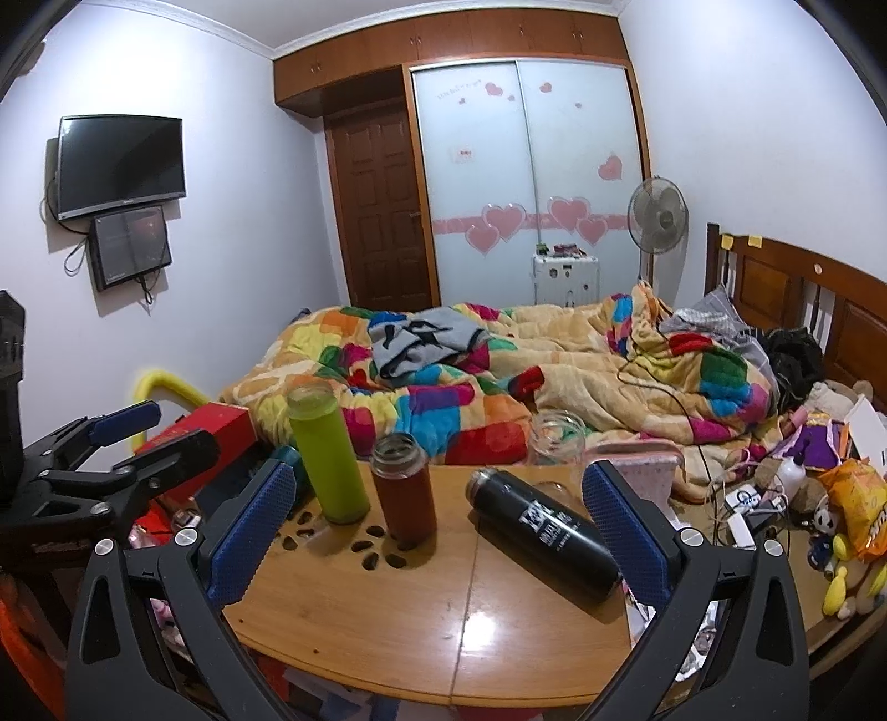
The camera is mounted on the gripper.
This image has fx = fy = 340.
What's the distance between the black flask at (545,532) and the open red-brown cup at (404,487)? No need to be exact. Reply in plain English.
The distance from the black flask at (545,532) to the open red-brown cup at (404,487) is 0.15m.
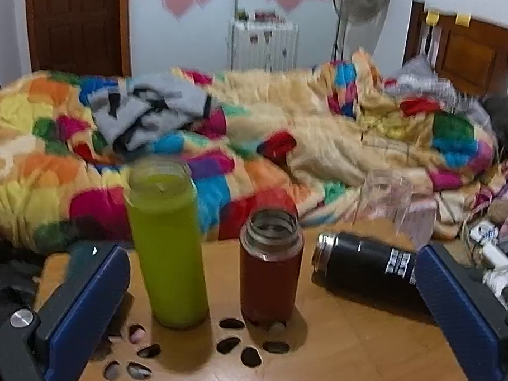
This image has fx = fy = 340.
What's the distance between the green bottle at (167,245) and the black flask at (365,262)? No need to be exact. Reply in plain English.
The distance from the green bottle at (167,245) to the black flask at (365,262) is 0.22m.
